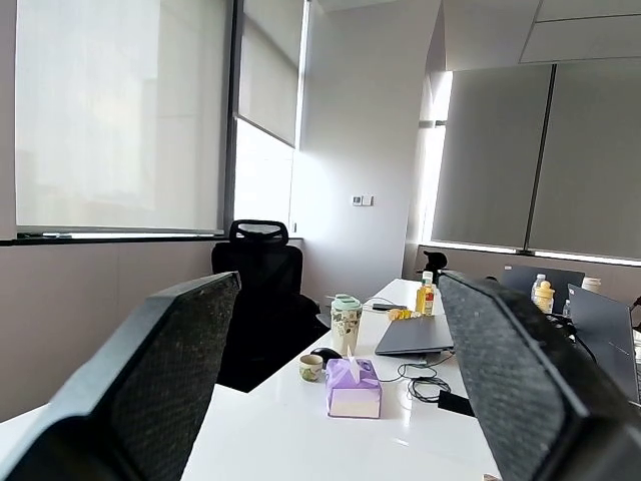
From where the picture was taken, the point at (208, 217) is about 1.77 meters away.
The z-distance from the camera to the point at (124, 201) is 1.32 meters.
From the lens, the point at (204, 226) is about 1.76 meters away.
The 3D distance between the point at (120, 217) and the point at (72, 173) comes to 0.24 meters.
